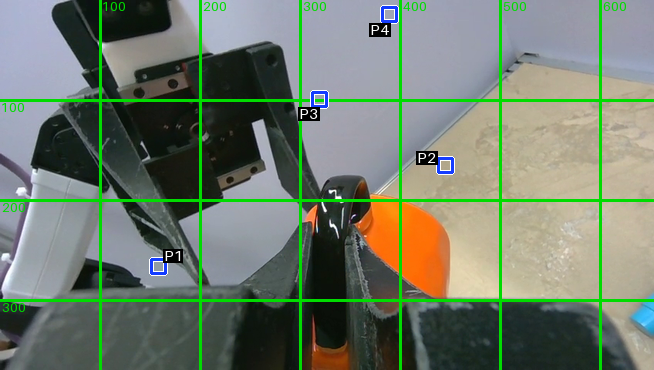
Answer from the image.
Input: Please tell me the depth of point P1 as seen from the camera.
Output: 73.0 cm
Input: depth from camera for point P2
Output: 71.3 cm
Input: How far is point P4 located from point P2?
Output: 32.7 cm
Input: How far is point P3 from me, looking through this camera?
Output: 69.0 cm
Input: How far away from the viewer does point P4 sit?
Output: 65.9 cm
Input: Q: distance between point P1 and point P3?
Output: 50.3 cm
